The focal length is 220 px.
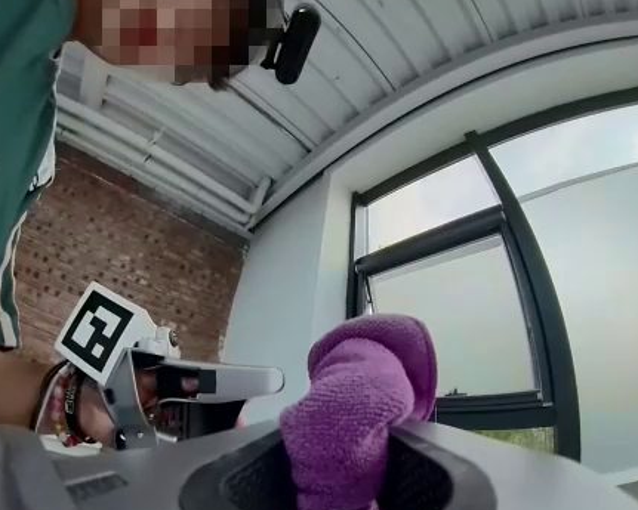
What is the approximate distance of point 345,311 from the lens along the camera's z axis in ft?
3.978

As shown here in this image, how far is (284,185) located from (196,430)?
1.929m

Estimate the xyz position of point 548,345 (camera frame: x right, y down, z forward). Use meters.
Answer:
(0.754, 0.262, 0.477)

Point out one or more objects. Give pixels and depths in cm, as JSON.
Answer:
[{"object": "cloth", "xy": [356, 413], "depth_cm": 6.4}]

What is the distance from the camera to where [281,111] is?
1626 mm

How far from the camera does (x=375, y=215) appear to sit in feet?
5.513

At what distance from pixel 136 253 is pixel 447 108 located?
2.336m

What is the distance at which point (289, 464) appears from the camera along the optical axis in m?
0.062

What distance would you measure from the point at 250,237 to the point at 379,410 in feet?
7.818

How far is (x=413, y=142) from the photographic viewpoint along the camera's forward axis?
1.371m

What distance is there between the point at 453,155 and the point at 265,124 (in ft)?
4.614

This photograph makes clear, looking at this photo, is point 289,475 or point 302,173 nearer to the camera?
point 289,475

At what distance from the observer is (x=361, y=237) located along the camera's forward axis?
5.100 feet

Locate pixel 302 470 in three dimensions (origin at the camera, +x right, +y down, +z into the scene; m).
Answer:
(-0.008, 0.076, 0.057)

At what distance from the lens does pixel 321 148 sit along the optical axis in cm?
172.4

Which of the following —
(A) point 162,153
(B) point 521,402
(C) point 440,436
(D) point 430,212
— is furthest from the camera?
(A) point 162,153

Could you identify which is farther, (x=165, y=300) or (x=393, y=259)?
(x=165, y=300)

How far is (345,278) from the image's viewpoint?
1.318 meters
